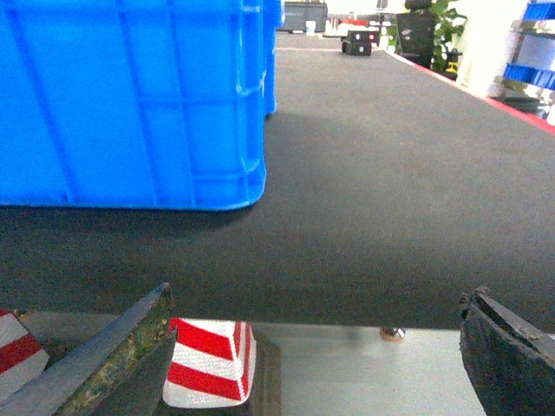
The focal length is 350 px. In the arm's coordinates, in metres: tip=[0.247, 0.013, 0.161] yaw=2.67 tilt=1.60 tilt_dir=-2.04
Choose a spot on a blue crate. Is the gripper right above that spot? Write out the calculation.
Blue crate: at (127, 112)
Spot straight below the gripper: below the picture
Error right in the picture ≈ -0.113 m
Error up in the picture ≈ 0.150 m
Picture right, in the arm's axes = (cos(yaw), sin(yaw)) = (cos(2.67), sin(2.67)) = (-0.891, 0.454)
Picture up, in the arm's axes = (-sin(yaw), cos(yaw)) = (-0.454, -0.891)
Move = error right × picture right + error up × picture up = -0.113 × (-0.891, 0.454) + 0.150 × (-0.454, -0.891) = (0.033, -0.185) m
New position = tip + move = (0.247, 0.013) + (0.033, -0.185) = (0.280, -0.172) m
Length of the move = √(0.033² + (-0.185)²) = 0.188 m
Lined up (within 0.02 m)? 0.188 ≥ 0.02, so no
